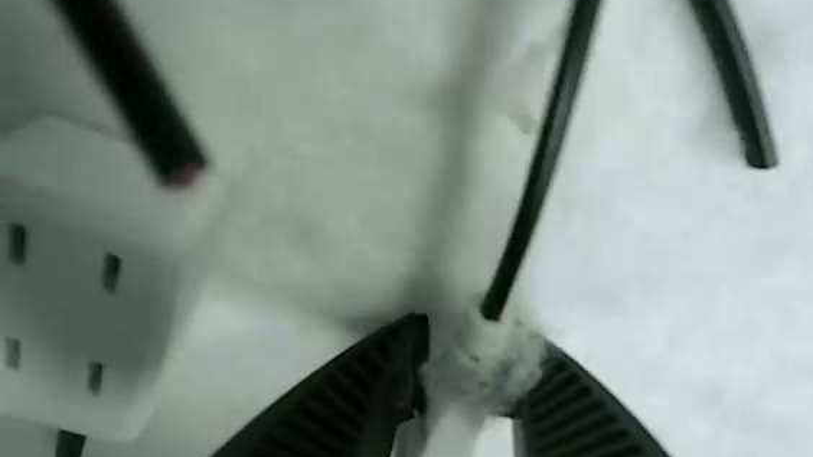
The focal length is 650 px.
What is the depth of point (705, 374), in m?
0.130
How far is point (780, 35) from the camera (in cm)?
9.3
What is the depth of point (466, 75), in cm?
9.7
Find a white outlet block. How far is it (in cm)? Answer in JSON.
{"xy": [104, 248], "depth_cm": 9.3}
